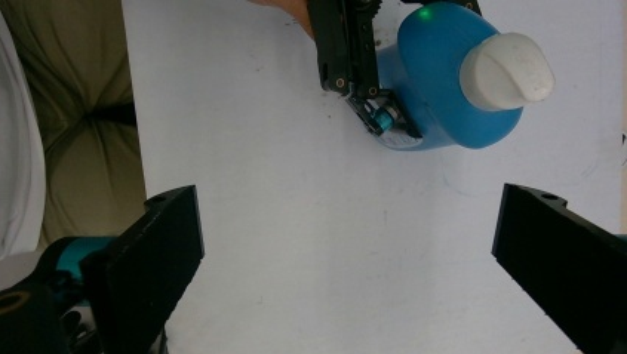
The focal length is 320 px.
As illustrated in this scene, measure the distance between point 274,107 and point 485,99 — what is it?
21.1 cm

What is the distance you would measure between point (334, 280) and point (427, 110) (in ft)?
0.727

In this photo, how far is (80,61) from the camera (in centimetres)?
41.6

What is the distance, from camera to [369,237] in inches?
13.28

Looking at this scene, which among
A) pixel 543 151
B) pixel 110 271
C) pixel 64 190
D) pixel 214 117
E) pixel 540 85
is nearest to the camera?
pixel 110 271

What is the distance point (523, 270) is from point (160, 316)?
94 mm

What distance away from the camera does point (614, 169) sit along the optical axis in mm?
350

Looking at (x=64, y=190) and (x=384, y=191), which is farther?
(x=64, y=190)

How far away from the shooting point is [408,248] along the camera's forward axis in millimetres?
341

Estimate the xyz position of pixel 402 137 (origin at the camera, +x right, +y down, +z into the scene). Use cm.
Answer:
(6.6, -3.0, 24.0)

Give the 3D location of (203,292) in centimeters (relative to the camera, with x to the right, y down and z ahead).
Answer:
(-11.3, 11.9, 33.1)

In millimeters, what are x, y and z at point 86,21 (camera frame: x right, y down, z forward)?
(-288, -198, 406)

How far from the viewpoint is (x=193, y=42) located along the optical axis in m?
0.308

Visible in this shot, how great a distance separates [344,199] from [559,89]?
0.254m

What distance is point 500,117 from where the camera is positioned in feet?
0.545

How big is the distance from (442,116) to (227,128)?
21.3cm

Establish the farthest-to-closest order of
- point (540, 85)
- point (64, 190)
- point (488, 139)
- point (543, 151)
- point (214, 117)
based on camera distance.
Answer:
point (64, 190)
point (543, 151)
point (214, 117)
point (488, 139)
point (540, 85)

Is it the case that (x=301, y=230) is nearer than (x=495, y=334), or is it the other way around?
(x=301, y=230)

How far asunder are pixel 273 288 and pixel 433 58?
0.267m

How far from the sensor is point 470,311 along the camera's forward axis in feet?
1.160

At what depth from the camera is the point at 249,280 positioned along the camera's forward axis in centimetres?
33.3

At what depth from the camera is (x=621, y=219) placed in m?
0.357

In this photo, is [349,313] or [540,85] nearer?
[540,85]
